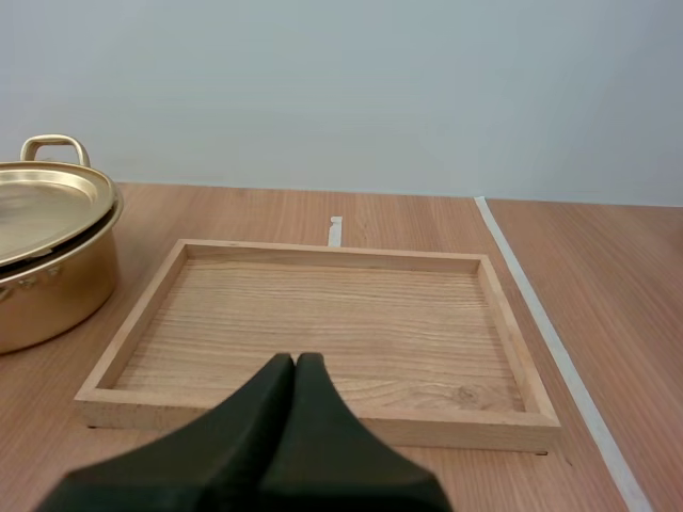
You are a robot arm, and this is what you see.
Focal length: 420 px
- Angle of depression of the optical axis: 35°
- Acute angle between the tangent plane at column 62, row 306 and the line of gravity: 11°
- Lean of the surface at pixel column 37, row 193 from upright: 77°
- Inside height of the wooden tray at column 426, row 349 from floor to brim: 0.6 inches
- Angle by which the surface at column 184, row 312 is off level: 0°
